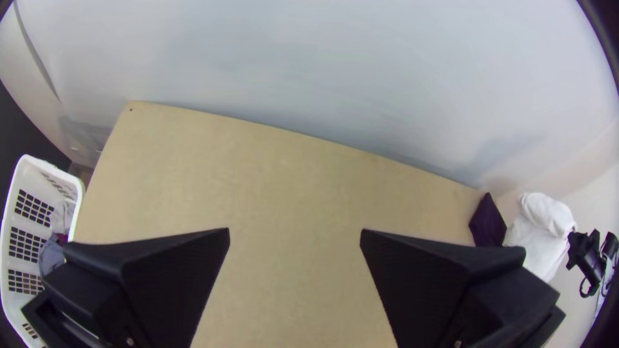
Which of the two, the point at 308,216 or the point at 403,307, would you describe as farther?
the point at 308,216

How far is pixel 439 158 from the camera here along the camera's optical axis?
534 mm

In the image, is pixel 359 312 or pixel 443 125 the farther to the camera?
pixel 443 125

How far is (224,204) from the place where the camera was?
14.91 inches

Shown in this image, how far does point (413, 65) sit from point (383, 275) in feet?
1.198

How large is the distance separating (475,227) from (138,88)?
94.0 cm

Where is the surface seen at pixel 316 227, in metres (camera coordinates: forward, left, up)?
(0.401, -0.042, -0.090)

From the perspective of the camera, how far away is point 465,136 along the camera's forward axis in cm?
43.8

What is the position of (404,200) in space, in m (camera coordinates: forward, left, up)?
(0.470, -0.257, -0.051)

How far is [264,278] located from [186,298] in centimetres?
30.7

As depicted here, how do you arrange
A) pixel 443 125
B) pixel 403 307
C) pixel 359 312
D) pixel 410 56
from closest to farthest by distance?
pixel 403 307, pixel 410 56, pixel 359 312, pixel 443 125

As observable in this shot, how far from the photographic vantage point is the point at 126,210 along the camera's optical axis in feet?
1.073

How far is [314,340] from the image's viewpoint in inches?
12.42

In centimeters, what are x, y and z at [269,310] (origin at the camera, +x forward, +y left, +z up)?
(32.4, 4.1, -22.3)

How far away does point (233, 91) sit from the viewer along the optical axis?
0.404 metres

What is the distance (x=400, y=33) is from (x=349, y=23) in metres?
0.081

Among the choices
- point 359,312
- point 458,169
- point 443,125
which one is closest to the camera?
point 359,312

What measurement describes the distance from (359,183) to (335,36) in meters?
0.296

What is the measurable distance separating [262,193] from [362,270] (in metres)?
0.241

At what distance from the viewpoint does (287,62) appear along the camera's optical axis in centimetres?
33.9

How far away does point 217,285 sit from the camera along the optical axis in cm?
32.2

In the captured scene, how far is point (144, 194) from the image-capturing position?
0.347 meters

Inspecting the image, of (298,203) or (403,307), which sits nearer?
(403,307)
